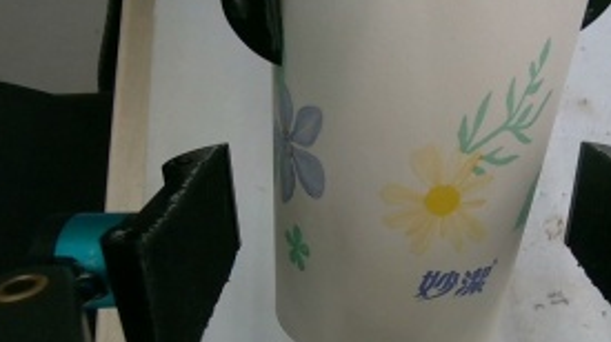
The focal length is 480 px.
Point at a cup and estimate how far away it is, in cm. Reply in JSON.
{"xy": [405, 101], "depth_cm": 7.0}
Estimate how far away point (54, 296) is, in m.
0.063
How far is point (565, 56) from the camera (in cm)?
7.6
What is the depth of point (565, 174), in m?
0.227
